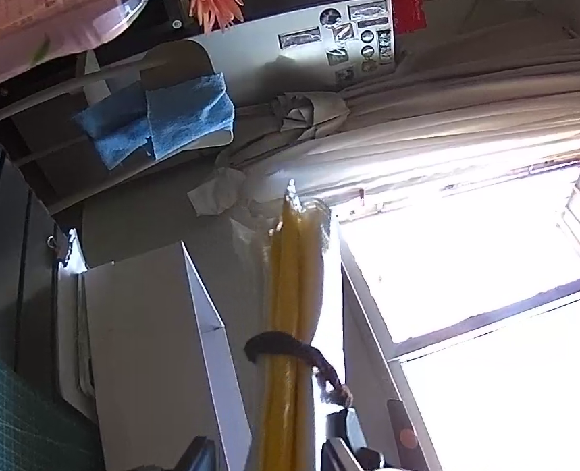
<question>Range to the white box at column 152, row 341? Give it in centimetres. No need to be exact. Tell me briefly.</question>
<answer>Around 47 centimetres.</answer>
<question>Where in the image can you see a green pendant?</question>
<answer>I don't see the green pendant anywhere in the frame.</answer>
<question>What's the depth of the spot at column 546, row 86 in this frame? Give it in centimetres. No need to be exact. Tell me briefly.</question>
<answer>I'd estimate 174 centimetres.</answer>
